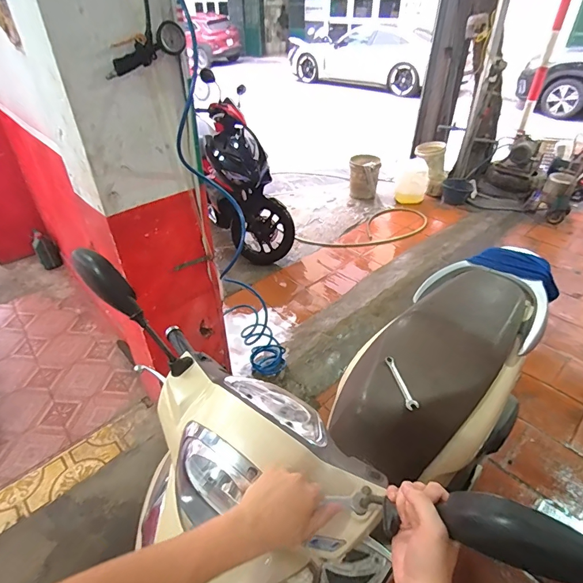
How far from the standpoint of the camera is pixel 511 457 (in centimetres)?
167.1

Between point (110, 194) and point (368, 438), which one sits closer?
point (368, 438)

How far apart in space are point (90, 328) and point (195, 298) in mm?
1149

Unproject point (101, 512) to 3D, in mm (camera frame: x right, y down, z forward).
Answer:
(-732, 852, 1492)

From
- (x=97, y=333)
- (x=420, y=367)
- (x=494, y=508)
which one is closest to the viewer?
(x=494, y=508)

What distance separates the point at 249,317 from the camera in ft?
8.26

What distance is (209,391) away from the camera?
64.9cm

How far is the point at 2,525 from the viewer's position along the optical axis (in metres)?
1.43

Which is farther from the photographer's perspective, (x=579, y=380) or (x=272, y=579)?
(x=579, y=380)

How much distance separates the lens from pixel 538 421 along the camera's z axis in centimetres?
178.9

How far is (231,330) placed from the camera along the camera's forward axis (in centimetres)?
249.8

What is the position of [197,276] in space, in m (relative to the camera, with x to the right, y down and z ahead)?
(-0.357, -0.058, 1.477)

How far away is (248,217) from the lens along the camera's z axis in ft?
9.20

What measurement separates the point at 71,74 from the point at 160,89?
0.22 m

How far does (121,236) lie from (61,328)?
1.47 m

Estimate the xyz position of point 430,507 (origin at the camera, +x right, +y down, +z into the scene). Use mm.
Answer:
(145, 227, 406)

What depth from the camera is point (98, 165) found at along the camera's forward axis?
105.0cm

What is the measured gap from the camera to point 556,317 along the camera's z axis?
7.765 ft

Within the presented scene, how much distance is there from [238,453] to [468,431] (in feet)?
2.28

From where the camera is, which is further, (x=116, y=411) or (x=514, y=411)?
(x=116, y=411)

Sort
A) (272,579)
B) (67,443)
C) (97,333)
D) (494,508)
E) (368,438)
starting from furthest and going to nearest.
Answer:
(97,333) → (67,443) → (368,438) → (272,579) → (494,508)

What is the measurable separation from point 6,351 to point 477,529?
8.244 feet

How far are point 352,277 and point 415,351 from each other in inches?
68.38
